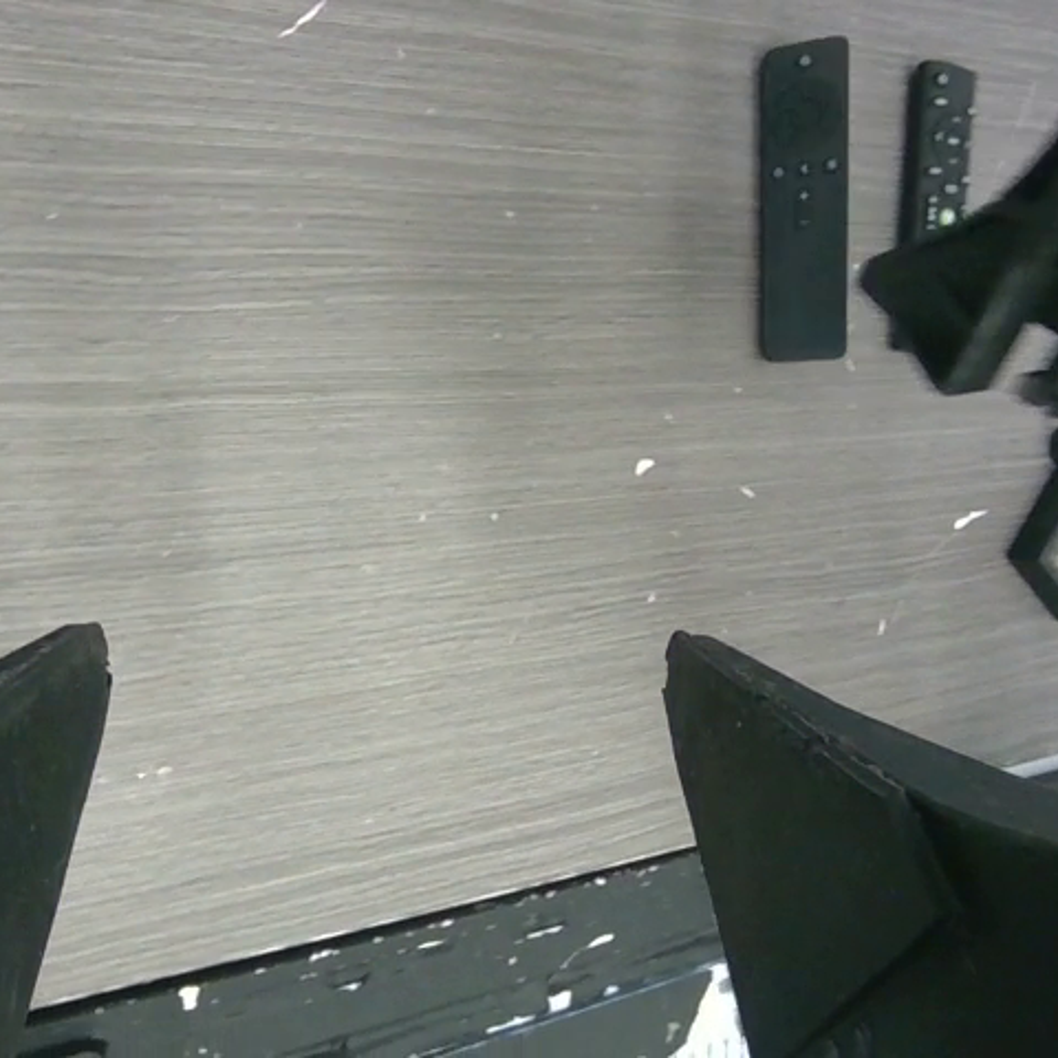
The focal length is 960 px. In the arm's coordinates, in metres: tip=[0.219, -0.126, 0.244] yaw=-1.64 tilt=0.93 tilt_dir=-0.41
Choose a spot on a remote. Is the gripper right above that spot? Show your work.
Remote: pixel (801, 67)
Spot straight below the gripper: (143, 569)
Offset right in the image: about 0.306 m
Offset up in the image: about 0.238 m
Image right, in the arm's axes = (cos(yaw), sin(yaw)) = (cos(-1.64), sin(-1.64)) = (-0.069, -0.998)
Image up, in the arm's axes = (-sin(yaw), cos(yaw)) = (0.998, -0.069)
Move = offset right * image right + offset up * image up = 0.306 * (-0.069, -0.998) + 0.238 * (0.998, -0.069) = (0.216, -0.322) m
Goal = tip + move = (0.219, -0.126) + (0.216, -0.322) = (0.435, -0.448) m
Length of the move = sqrt(0.216^2 + (-0.322)^2) = 0.388 m
Lined up (within 0.02 m)? 0.388 >= 0.02, so no
